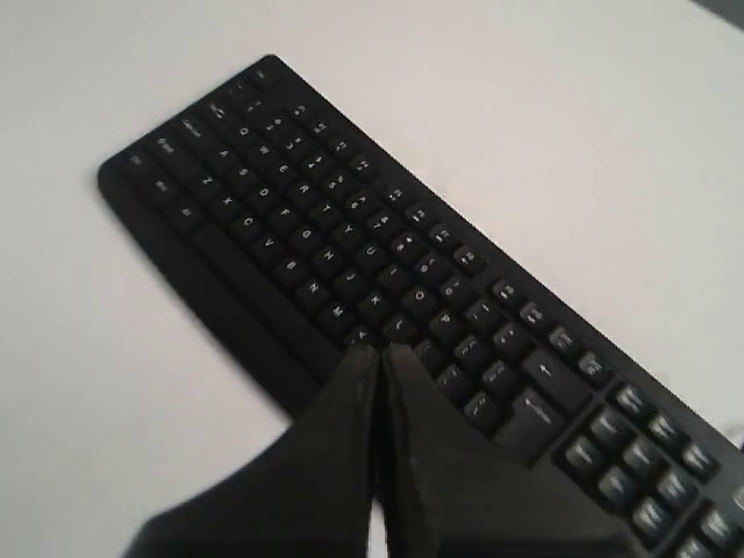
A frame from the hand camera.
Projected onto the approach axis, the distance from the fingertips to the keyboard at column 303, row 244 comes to 8 in.
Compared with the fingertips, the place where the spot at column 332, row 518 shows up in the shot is lower.
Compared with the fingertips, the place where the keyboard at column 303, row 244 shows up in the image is higher.
